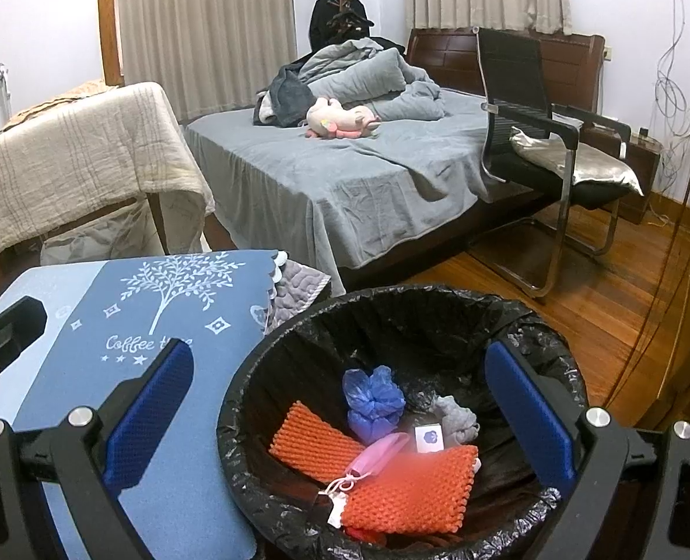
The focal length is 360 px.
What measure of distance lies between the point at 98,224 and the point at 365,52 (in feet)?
6.225

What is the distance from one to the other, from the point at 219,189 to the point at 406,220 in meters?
1.043

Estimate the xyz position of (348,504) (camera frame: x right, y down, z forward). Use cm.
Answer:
(0.5, 24.6, 33.6)

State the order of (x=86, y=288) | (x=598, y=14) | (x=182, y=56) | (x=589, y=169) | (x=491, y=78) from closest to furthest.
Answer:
(x=86, y=288) < (x=589, y=169) < (x=491, y=78) < (x=598, y=14) < (x=182, y=56)

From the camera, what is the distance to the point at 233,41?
225.7 cm

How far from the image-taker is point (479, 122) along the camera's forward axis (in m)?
1.506

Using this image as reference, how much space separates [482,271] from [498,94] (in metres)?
0.682

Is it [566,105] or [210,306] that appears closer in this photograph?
[210,306]

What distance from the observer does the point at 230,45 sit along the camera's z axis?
2265mm

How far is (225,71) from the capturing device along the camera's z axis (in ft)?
7.759

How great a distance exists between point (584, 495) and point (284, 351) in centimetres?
35.3

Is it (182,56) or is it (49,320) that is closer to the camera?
(49,320)

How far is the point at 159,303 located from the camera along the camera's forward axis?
464 mm

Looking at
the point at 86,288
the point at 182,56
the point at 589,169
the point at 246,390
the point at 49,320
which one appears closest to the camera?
the point at 246,390

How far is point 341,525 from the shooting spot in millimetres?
326

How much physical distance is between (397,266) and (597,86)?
6.117 feet

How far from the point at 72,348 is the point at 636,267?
193.5 centimetres

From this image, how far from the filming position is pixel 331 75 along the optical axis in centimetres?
162.5

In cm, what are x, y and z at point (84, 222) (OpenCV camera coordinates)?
(-176.2, -34.3, 192.7)

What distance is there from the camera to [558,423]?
0.072m

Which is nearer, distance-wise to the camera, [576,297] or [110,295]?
[110,295]

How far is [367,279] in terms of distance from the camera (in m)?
1.175

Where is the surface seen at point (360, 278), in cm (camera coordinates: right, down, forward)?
(5.0, -0.6, 115.0)
